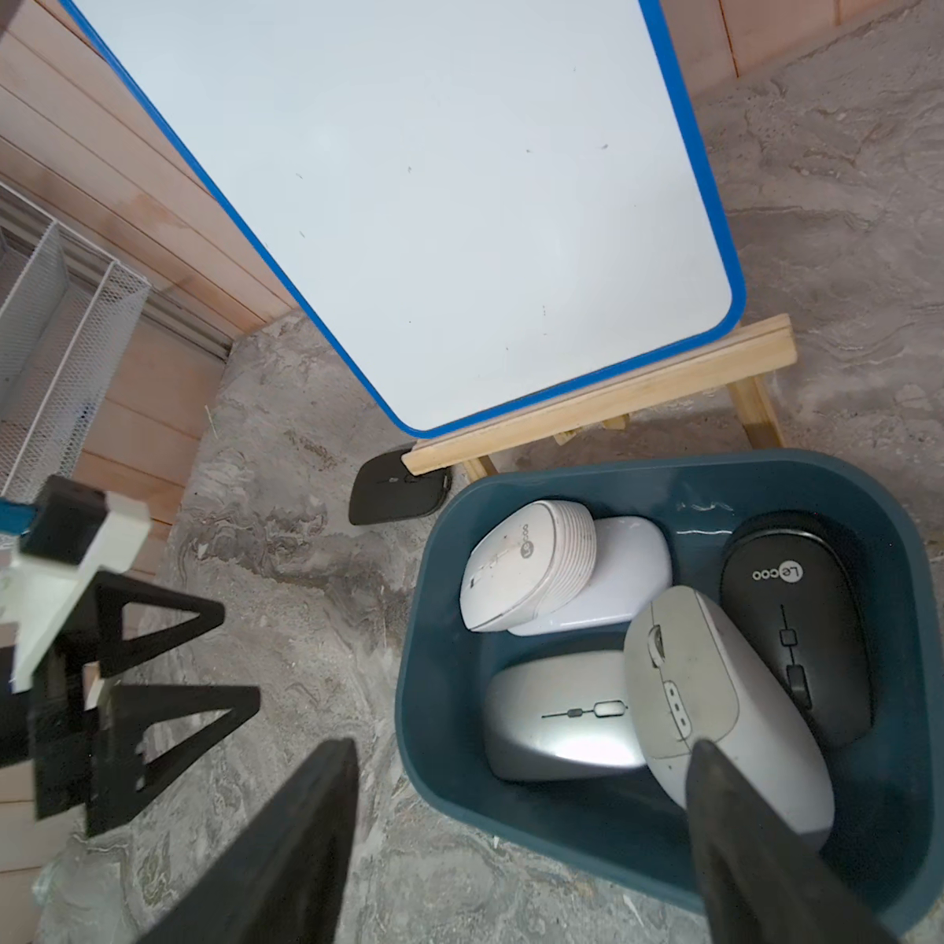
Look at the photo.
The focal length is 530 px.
<question>If the camera swivels sideways, in which direction, right or left, does the black mouse seen at (783, 584) get centred before it is lost?</question>
<answer>right</answer>
<question>In the camera's view, should the gripper head right or left to get from the grey mouse seen at (558, 725) to the black mouse seen at (783, 584)?</question>
<answer>right</answer>
